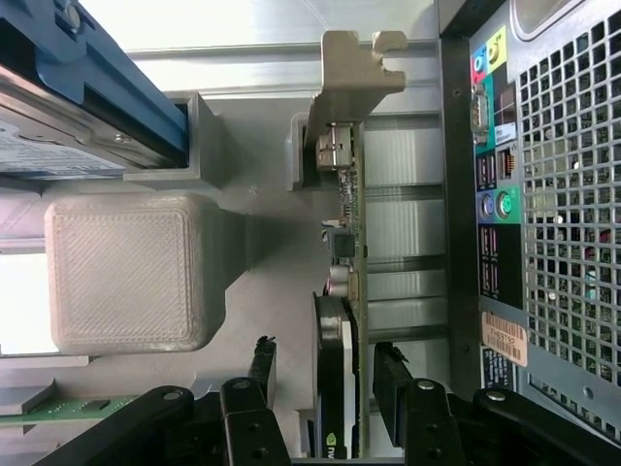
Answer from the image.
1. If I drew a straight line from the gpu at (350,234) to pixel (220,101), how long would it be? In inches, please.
4.6 in
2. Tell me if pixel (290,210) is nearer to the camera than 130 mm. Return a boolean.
false
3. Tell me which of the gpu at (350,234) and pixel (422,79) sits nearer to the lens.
the gpu at (350,234)
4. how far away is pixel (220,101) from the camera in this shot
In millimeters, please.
204 mm
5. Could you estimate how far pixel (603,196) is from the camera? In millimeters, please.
119 mm
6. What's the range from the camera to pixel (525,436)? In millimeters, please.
83 mm
